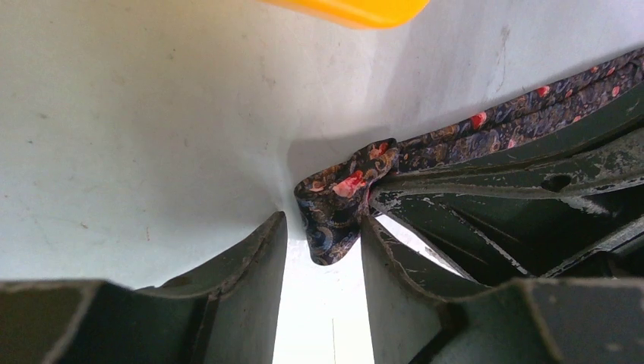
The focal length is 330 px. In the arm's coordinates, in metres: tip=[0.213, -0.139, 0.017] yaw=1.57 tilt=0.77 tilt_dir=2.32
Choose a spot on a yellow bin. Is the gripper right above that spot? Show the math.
Yellow bin: pixel (361, 14)
Spot straight below the gripper: (318, 221)
Gap right in the picture ≈ -0.023 m, ignoring height (the point only appears right of the landing spot because of the viewpoint)
Gap up in the picture ≈ 0.079 m
Picture right, in the arm's axes = (cos(yaw), sin(yaw)) = (cos(1.57), sin(1.57)) = (0.001, 1.000)
Picture up, in the arm's axes = (-sin(yaw), cos(yaw)) = (-1.000, 0.001)
Move = gap right × picture right + gap up × picture up = -0.023 × (0.001, 1.000) + 0.079 × (-1.000, 0.001) = (-0.079, -0.023) m
Goal = tip + move = (0.213, -0.139) + (-0.079, -0.023) = (0.134, -0.162) m
Distance to move = √((-0.079)² + (-0.023)²) = 0.082 m
Lined up (within 0.02 m)? 0.082 ≥ 0.02, so no
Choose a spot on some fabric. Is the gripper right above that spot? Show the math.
Fabric: pixel (332, 193)
Spot straight below the gripper: (318, 221)
Gap right in the picture ≈ 0.007 m
Gap up in the picture ≈ 0.011 m
Picture right, in the arm's axes = (cos(yaw), sin(yaw)) = (cos(1.57), sin(1.57)) = (0.001, 1.000)
Picture up, in the arm's axes = (-sin(yaw), cos(yaw)) = (-1.000, 0.001)
Move = gap right × picture right + gap up × picture up = 0.007 × (0.001, 1.000) + 0.011 × (-1.000, 0.001) = (-0.011, 0.007) m
Goal = tip + move = (0.213, -0.139) + (-0.011, 0.007) = (0.202, -0.132) m
Distance to move = √((-0.011)² + 0.007²) = 0.013 m
Lined up (within 0.02 m)? 0.013 < 0.02, so yes
